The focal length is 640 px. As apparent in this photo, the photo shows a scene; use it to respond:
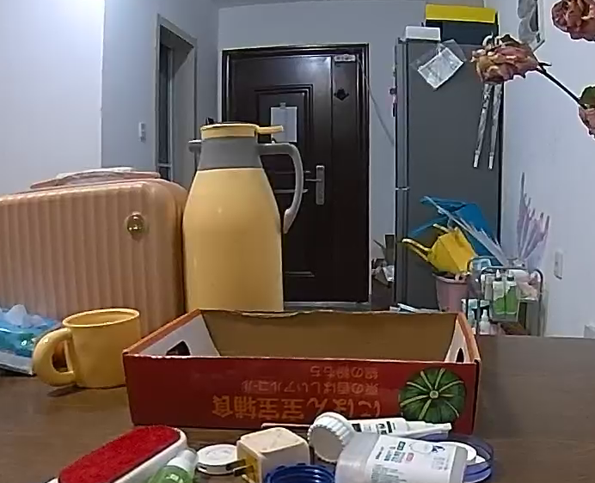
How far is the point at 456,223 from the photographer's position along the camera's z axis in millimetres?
2881

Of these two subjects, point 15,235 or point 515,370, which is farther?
point 15,235

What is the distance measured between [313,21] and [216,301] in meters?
4.61

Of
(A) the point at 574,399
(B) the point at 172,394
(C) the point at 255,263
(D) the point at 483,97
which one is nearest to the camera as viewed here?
(B) the point at 172,394

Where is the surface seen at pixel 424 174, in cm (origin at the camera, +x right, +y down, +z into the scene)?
(66.4, -37.2, 337.3)

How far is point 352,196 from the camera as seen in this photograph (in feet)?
16.84

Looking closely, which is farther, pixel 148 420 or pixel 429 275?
pixel 429 275

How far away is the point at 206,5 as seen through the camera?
16.028 ft

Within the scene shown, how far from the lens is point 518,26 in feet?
8.79

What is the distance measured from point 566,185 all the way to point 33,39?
8.787ft

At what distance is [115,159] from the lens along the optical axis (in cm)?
327.7

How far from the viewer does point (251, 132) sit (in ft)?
2.91

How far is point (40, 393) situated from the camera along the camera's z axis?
70.7 cm

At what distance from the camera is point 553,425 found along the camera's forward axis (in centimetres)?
55.8

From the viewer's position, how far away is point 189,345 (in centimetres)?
73.9

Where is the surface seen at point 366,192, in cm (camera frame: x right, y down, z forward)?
(54.5, -39.5, 512.0)

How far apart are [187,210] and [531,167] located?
208.8cm

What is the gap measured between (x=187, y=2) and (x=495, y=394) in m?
4.39

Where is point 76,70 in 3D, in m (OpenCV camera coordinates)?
(-1.119, -0.919, 3.085)

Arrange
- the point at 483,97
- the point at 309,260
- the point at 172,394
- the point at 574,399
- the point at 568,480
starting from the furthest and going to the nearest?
1. the point at 309,260
2. the point at 483,97
3. the point at 574,399
4. the point at 172,394
5. the point at 568,480

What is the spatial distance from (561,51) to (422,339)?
68.44 inches

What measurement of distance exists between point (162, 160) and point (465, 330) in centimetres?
380.2

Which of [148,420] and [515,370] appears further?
[515,370]
